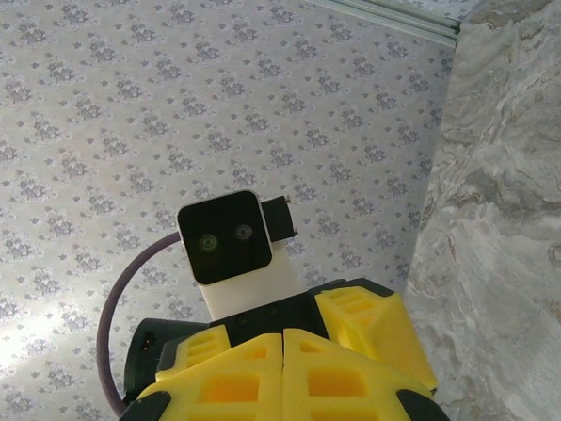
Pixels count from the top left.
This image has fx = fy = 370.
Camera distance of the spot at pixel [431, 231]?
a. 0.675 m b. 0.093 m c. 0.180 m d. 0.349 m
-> a
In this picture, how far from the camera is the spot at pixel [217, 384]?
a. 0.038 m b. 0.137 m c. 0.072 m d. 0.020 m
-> c
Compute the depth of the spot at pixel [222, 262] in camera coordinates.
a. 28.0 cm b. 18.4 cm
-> b
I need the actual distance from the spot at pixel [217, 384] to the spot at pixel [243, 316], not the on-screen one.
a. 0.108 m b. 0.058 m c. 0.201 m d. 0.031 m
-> a
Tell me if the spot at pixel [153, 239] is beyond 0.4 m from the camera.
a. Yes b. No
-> a
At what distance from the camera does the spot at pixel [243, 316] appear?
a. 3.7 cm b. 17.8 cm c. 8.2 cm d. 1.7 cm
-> b
